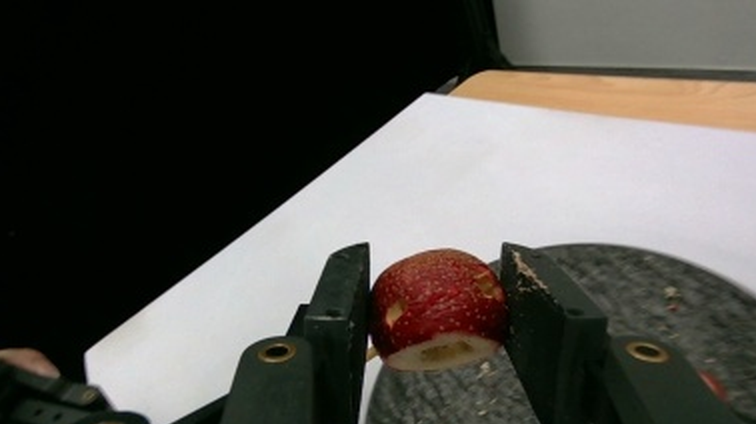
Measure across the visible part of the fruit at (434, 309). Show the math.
True size ≈ 2.7 cm
Endpoints: (373, 309), (507, 309)
Apparent size = 507 - 373 = 134 px
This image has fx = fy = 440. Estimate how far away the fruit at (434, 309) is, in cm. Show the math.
Depth = focal length × true size / apparent size = 440 × 2.7 / 134 = 8.9 cm
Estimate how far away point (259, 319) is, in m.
0.381
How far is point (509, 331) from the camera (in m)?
0.090
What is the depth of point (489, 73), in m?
0.570
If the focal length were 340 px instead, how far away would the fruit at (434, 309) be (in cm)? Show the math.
Depth = focal length × true size / apparent size = 340 × 2.7 / 134 = 6.9 cm
